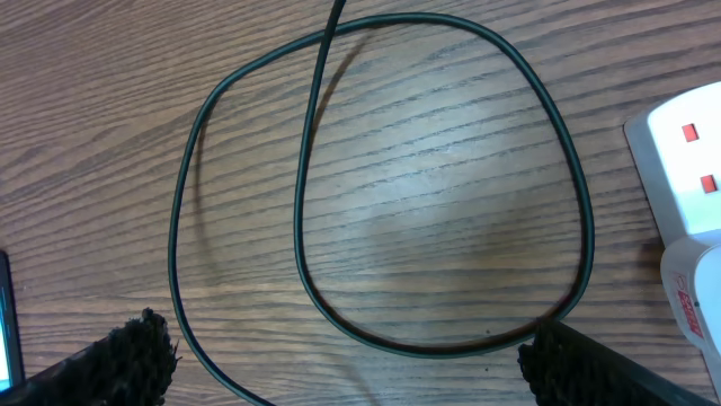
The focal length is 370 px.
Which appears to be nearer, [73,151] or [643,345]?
[643,345]

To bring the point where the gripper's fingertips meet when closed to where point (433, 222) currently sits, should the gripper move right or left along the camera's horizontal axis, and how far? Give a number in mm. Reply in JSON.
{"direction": "right", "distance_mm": 42}

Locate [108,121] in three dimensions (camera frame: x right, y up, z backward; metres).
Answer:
(-0.178, 0.057, -0.259)

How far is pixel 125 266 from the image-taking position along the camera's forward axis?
26.0cm

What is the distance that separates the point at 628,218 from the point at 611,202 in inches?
0.42

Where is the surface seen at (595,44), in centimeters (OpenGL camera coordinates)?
(11.7, 7.7, -17.8)

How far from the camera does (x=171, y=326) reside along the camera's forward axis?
252 millimetres

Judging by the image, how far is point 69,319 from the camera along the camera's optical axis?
27.7 centimetres

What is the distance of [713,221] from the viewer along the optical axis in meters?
0.15

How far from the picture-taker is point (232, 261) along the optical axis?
237 millimetres

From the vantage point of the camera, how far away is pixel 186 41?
0.787 ft

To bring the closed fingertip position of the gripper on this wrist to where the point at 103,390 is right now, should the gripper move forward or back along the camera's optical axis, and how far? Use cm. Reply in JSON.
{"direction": "back", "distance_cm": 2.6}

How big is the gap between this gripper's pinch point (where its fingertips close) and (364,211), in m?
0.12

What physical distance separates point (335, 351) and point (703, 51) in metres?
0.24

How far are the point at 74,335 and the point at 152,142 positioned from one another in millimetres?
163

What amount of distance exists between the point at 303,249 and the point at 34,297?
0.771ft

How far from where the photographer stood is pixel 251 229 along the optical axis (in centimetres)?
23.2

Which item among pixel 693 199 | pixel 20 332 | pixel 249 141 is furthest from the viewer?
pixel 20 332

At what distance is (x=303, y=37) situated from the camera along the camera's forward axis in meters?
0.22

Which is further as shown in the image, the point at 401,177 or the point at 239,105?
the point at 239,105

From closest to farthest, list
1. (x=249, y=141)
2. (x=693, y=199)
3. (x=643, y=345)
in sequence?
(x=693, y=199)
(x=643, y=345)
(x=249, y=141)

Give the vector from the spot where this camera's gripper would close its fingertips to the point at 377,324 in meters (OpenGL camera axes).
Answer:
(0.012, -0.037, -0.118)

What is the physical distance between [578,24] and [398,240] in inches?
5.64

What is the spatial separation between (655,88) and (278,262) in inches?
8.63

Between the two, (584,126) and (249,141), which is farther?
(249,141)

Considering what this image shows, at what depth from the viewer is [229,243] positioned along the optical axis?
23.7 cm

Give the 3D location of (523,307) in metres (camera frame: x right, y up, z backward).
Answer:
(0.088, -0.056, -0.192)
